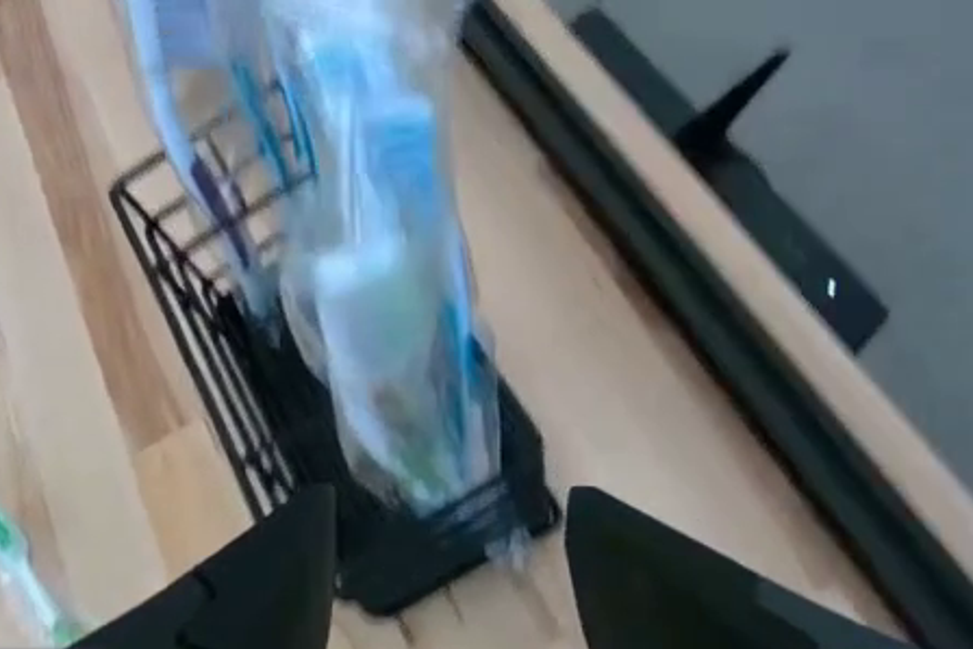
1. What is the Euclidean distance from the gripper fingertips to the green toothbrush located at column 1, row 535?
266 millimeters.
